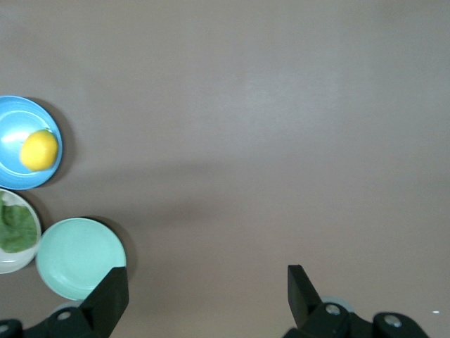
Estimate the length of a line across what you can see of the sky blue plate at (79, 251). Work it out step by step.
True size ≈ 19.1 cm
Opposite edges: (44, 281), (108, 229)
Size in pixels = sqrt((108 - 44)^2 + (281 - 229)^2) = 82 px
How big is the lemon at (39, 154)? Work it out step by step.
True size ≈ 8.1 cm
Opposite edges: (39, 130), (39, 170)
Size in pixels = 170 - 130 = 40 px
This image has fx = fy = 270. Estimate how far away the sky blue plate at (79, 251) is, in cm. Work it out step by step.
Distance from the camera = focal length * true size / size in pixels = 270 * 19.1 / 82 = 62.9 cm
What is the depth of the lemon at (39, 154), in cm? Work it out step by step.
Distance from the camera = focal length * true size / size in pixels = 270 * 8.1 / 40 = 54.7 cm
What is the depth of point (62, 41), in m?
0.558
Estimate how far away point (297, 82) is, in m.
0.567
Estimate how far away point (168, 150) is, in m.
0.590
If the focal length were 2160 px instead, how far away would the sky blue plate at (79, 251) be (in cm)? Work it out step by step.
Distance from the camera = focal length * true size / size in pixels = 2160 * 19.1 / 82 = 503.1 cm
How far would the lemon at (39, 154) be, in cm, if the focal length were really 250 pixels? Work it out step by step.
Distance from the camera = focal length * true size / size in pixels = 250 * 8.1 / 40 = 50.6 cm
